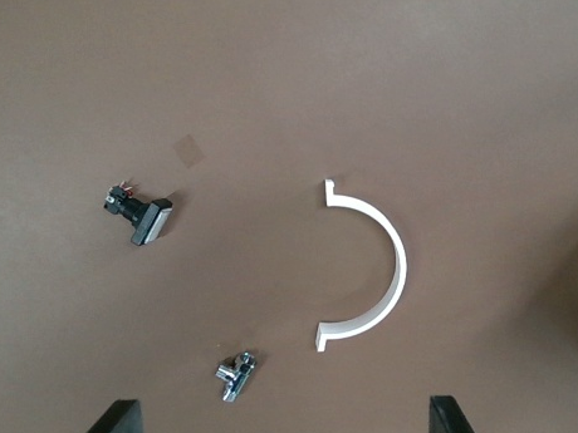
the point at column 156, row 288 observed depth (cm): 56
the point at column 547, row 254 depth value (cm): 54
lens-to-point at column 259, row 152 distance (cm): 52
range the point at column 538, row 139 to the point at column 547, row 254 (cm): 13
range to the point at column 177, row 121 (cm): 52
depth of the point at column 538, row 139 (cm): 51
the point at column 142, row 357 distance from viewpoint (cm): 57
